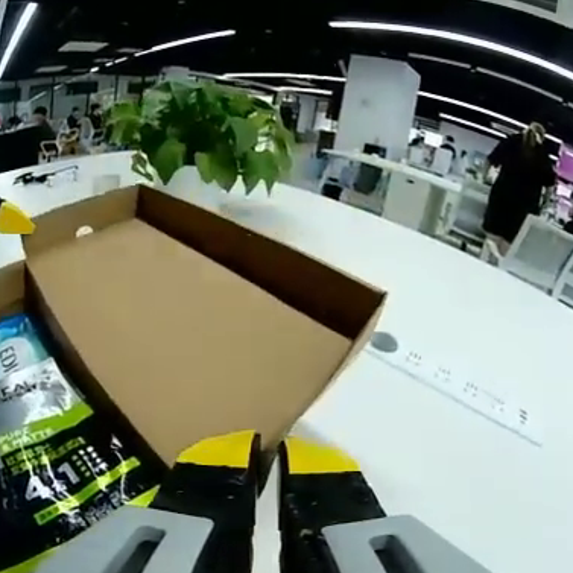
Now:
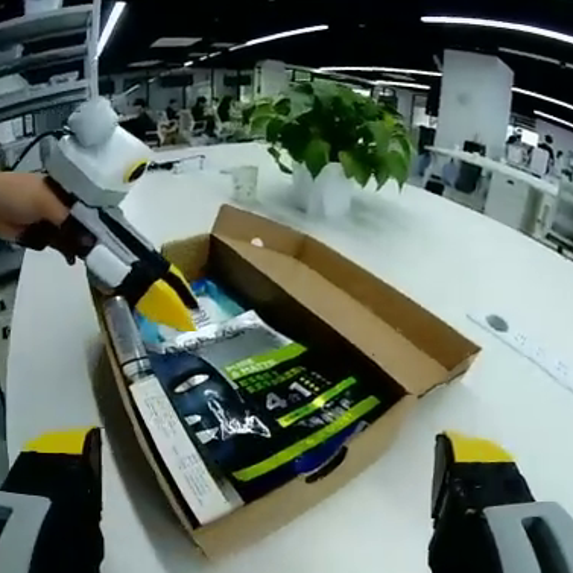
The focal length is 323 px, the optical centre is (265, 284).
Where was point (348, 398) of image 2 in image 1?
[120, 492]
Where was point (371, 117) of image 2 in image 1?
[240, 114]
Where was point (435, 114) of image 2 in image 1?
[336, 118]
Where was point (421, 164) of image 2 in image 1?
[320, 168]
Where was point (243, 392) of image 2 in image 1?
[7, 474]
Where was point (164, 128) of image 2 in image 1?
[64, 137]
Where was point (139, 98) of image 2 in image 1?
[41, 105]
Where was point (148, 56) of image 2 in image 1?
[55, 62]
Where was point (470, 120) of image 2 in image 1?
[372, 124]
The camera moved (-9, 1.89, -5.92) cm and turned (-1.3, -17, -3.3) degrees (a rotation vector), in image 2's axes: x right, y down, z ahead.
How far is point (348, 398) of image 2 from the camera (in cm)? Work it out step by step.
Match in image 1: (120, 492)
Lens distortion: too large to triangulate
Estimated depth: about 19.8 cm
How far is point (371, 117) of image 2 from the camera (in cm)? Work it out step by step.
Match in image 1: (240, 114)
Lens distortion: too large to triangulate
Estimated depth: about 55.6 cm
